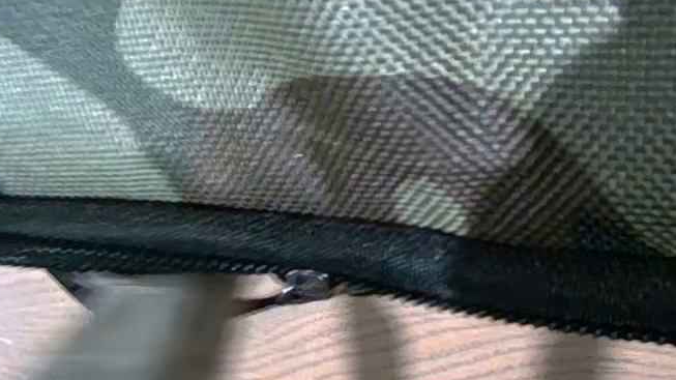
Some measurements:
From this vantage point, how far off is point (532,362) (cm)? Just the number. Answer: 28.7
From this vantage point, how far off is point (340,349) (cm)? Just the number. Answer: 33.2
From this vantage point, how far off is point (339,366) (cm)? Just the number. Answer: 33.6
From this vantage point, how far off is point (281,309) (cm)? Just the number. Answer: 33.9
